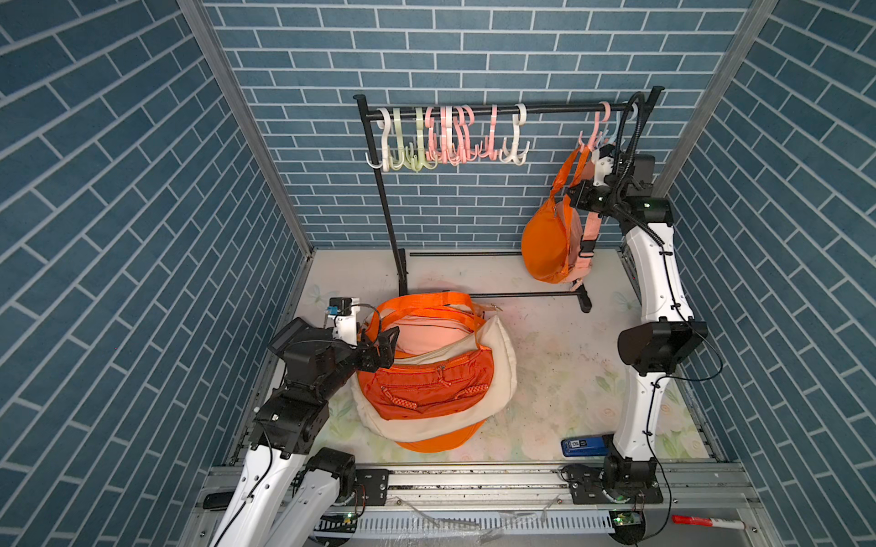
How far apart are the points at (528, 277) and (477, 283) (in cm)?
17.5
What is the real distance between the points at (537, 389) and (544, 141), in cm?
69.3
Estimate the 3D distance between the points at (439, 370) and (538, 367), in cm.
33.4
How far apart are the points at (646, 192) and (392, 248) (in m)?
0.651
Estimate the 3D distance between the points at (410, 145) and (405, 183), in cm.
28.7
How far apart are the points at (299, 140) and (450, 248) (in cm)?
60.2
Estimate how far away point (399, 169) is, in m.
0.771
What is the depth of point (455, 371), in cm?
75.5
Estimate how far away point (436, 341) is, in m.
0.858
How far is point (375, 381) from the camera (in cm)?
74.5
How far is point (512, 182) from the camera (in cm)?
105.3
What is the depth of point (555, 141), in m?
0.958
